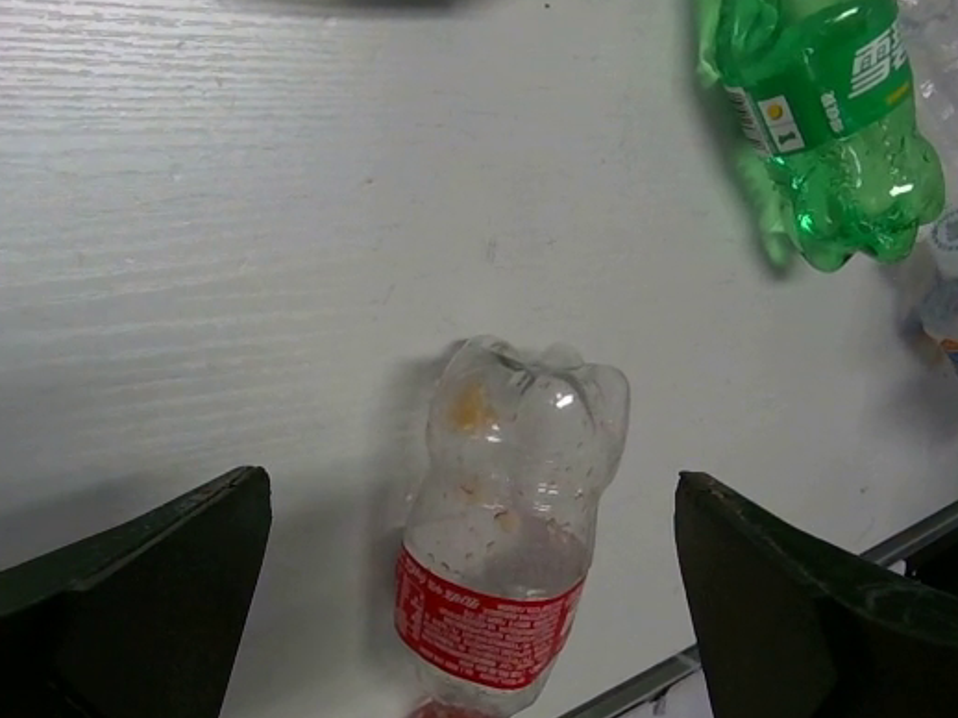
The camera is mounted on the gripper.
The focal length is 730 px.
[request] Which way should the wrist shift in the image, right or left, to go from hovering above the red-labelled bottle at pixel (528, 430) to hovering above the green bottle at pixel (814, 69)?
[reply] right
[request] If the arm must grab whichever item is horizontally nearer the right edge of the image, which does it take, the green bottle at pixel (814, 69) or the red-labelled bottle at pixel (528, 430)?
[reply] the green bottle
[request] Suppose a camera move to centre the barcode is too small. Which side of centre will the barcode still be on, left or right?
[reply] right
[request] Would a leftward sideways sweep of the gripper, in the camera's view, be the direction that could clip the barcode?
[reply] no
